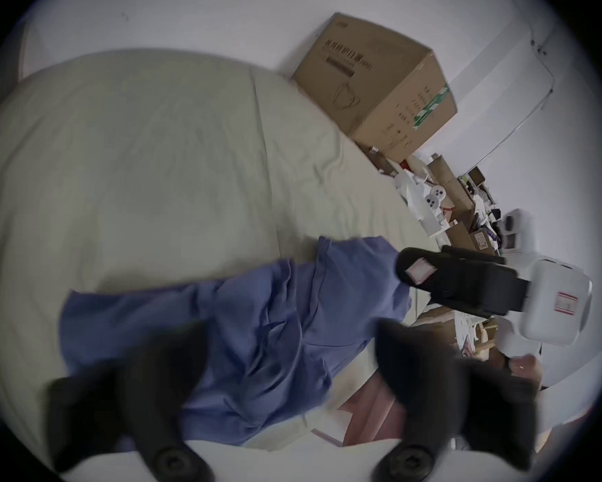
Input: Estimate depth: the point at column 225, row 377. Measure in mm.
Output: It's 130 mm away.
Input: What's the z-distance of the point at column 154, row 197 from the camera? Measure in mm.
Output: Maybe 173 mm.
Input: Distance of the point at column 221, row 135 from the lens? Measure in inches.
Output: 11.0 in, roughly.
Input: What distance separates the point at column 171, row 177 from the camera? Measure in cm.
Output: It's roughly 19.6 cm from the lens.
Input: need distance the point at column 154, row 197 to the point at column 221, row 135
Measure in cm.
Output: Roughly 17.1 cm.
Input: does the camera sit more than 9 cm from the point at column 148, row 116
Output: Yep
